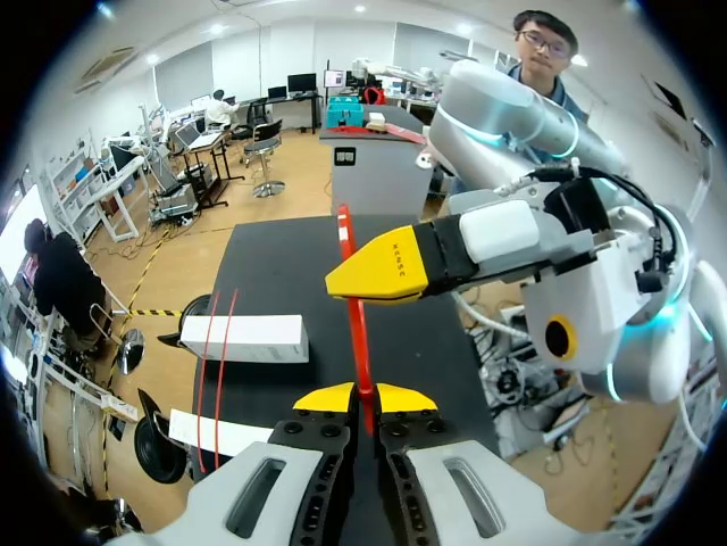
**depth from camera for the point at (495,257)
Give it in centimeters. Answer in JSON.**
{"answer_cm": 8.5}

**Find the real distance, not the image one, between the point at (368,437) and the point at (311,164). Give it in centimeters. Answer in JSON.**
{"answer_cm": 316.9}

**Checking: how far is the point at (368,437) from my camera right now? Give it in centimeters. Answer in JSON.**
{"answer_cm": 41.5}

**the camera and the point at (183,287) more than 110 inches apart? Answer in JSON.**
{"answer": false}

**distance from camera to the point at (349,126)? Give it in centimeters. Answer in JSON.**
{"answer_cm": 155.7}

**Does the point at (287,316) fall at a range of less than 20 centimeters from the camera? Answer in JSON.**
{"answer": false}

